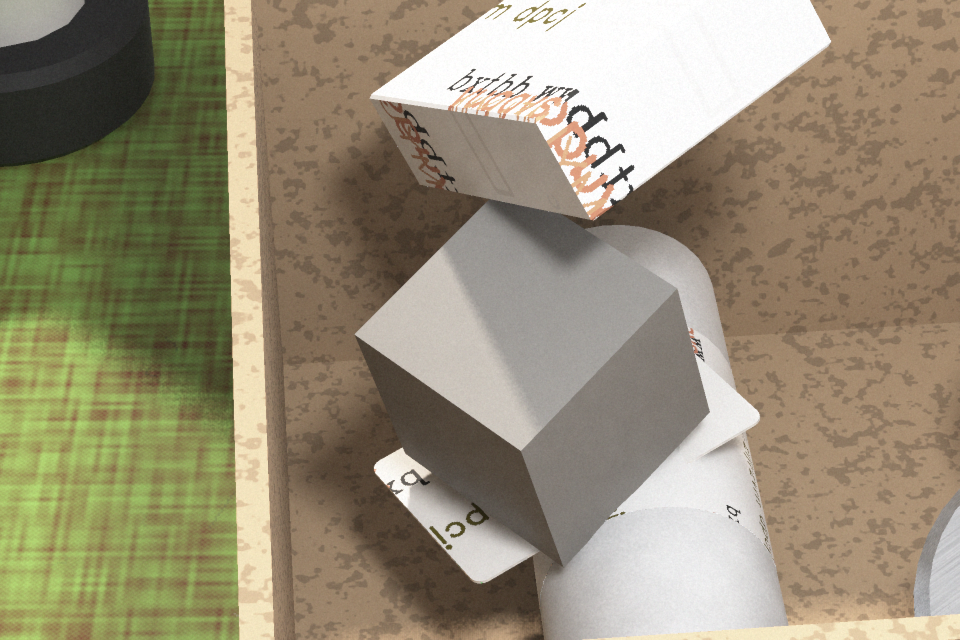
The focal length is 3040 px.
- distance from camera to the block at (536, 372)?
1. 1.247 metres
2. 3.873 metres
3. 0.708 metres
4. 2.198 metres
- 3. 0.708 metres
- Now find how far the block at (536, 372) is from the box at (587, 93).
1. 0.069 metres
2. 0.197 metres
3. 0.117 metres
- 1. 0.069 metres
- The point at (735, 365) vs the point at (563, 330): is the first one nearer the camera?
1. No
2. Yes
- 1. No
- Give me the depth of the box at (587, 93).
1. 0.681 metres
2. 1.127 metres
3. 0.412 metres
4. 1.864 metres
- 1. 0.681 metres
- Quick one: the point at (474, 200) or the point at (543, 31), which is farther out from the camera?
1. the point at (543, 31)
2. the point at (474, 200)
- 2. the point at (474, 200)
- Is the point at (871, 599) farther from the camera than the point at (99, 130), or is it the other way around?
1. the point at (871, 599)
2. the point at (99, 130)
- 2. the point at (99, 130)
